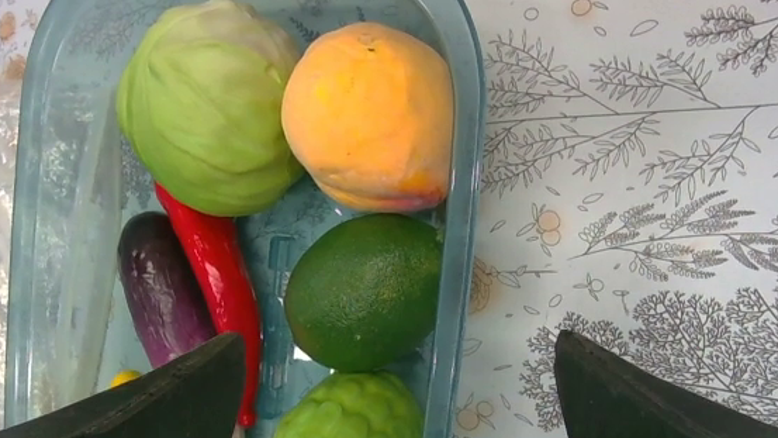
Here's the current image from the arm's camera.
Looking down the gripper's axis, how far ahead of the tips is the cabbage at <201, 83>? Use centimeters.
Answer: 12.5
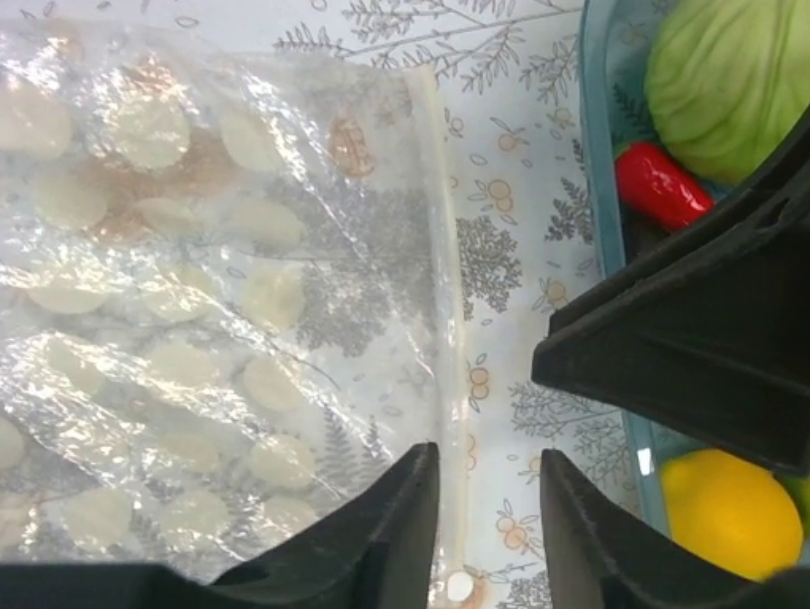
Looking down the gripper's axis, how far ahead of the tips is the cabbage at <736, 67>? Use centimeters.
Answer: 18.8
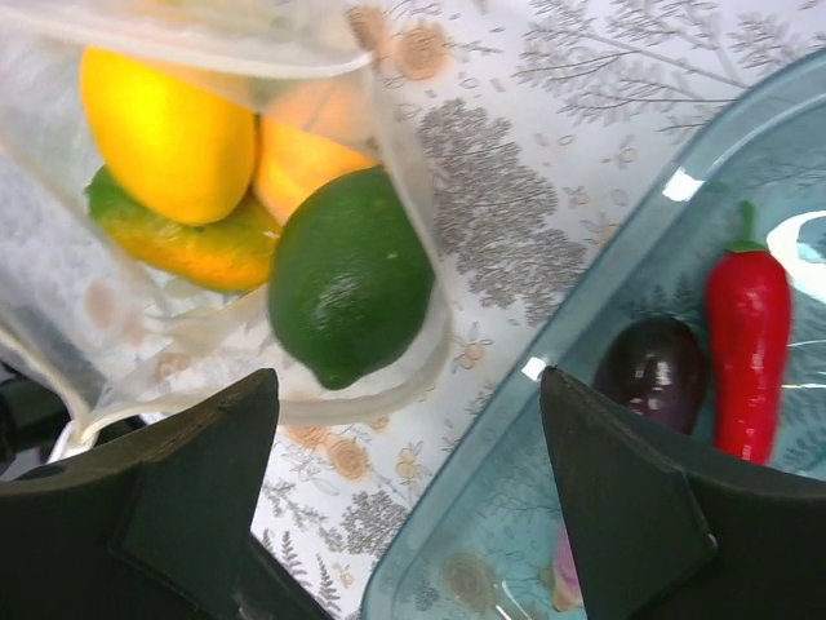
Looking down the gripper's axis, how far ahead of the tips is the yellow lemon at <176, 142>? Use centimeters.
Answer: 9.4
